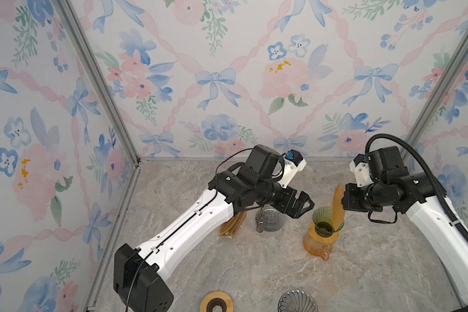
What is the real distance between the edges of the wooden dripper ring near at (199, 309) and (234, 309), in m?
0.102
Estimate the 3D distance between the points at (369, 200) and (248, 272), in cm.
46.4
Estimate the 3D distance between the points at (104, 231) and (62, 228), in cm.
26.3
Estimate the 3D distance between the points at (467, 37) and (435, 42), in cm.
8.5
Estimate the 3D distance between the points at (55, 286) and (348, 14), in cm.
116.1
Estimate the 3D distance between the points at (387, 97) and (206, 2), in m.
0.724
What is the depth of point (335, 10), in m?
0.841
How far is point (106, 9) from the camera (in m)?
0.822
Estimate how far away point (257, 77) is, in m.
1.002
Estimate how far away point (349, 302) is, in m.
0.858
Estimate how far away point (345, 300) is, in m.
0.861
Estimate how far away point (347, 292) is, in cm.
87.7
